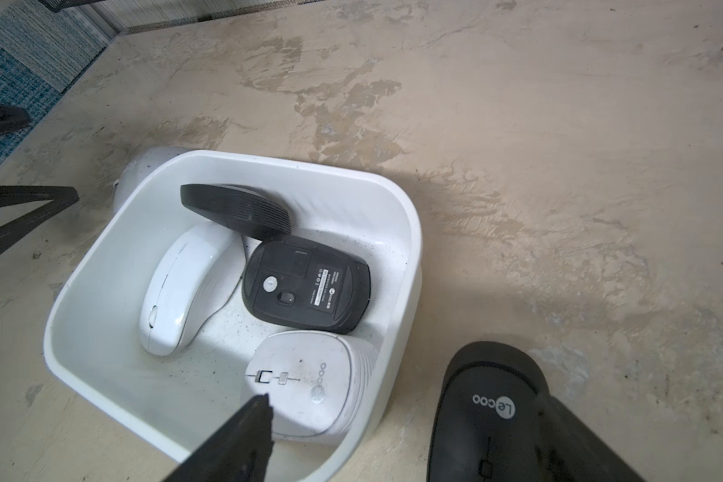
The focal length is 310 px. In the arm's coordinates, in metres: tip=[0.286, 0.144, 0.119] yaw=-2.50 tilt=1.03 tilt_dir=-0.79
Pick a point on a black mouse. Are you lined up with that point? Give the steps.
Black mouse: at (485, 424)
Where the gripper would land, going straight down: (438, 429)
Error right in the image: about 0.024 m
Error up in the image: about 0.002 m
Image right, in the arm's axes = (cos(yaw), sin(yaw)) = (cos(-2.50), sin(-2.50)) = (-0.801, -0.598)
Image up, in the arm's axes = (-sin(yaw), cos(yaw)) = (0.598, -0.801)
Move = error right * image right + error up * image up = 0.024 * (-0.801, -0.598) + 0.002 * (0.598, -0.801) = (-0.018, -0.016) m
Goal = tip + move = (0.286, 0.144) + (-0.018, -0.016) = (0.268, 0.128) m
Distance to move = sqrt((-0.018)^2 + (-0.016)^2) = 0.024 m
Lined up (within 0.02 m)? 0.024 >= 0.02, so no
